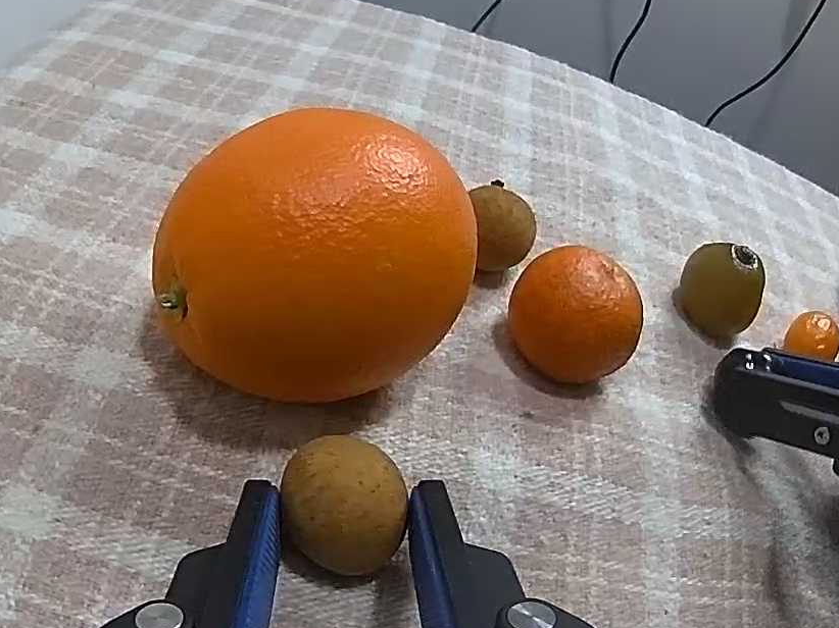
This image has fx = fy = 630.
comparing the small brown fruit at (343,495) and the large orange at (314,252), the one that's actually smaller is the small brown fruit.
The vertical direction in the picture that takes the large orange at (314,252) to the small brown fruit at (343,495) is down.
